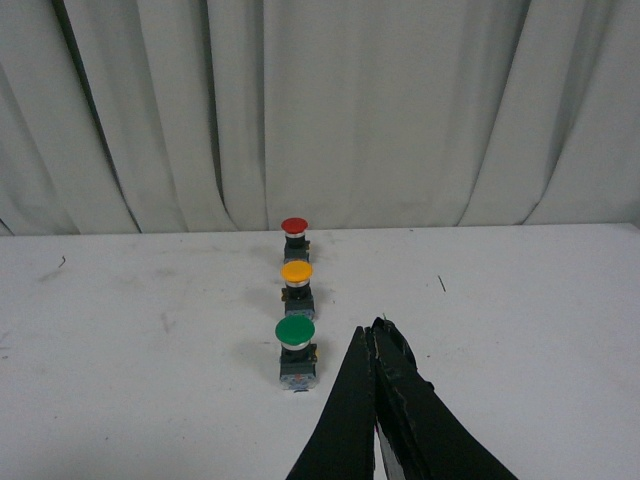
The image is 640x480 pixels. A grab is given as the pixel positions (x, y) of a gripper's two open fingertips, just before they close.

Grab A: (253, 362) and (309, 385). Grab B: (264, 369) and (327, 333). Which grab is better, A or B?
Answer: B

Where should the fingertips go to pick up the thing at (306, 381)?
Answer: [[266, 350], [324, 349]]

